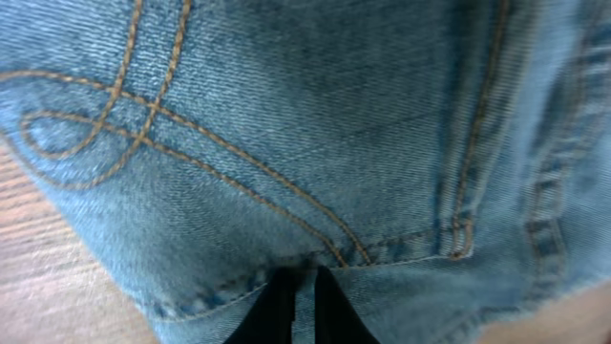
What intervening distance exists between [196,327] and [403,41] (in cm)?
13.6

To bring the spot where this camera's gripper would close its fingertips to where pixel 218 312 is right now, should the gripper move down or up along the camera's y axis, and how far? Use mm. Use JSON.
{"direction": "down", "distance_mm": 24}

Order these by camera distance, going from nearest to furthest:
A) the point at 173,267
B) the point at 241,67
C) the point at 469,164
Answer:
the point at 241,67, the point at 173,267, the point at 469,164

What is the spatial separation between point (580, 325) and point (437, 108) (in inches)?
11.77

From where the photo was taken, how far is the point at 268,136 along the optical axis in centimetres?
10.3

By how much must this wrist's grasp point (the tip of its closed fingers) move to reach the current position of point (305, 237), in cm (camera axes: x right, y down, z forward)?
(0.1, -0.8, 2.8)

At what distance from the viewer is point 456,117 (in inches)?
4.91

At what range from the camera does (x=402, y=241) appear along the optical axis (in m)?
0.143

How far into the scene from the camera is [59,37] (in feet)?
0.268

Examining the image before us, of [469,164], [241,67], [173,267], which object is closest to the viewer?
[241,67]

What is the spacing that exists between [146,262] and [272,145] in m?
0.063

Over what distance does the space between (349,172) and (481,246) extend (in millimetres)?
108

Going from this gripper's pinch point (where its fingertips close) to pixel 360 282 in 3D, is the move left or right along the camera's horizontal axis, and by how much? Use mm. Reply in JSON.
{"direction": "right", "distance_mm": 26}

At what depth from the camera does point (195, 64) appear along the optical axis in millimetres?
89

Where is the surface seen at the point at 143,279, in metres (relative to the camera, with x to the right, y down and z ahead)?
(-0.062, 0.040, 0.116)

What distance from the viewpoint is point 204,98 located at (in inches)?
3.68

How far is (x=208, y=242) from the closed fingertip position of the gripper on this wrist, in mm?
40

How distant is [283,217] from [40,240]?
0.281ft

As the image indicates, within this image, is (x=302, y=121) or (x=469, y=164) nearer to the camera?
(x=302, y=121)

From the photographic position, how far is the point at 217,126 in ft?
0.321

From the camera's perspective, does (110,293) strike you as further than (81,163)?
Yes

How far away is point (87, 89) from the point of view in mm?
87

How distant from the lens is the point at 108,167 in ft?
0.315

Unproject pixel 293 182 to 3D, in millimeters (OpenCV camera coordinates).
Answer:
(-5, 3, 113)

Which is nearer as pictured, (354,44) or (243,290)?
(354,44)

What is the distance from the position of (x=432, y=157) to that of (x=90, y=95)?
0.402ft

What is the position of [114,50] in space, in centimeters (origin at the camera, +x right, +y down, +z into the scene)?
(-5.2, -3.3, 8.4)
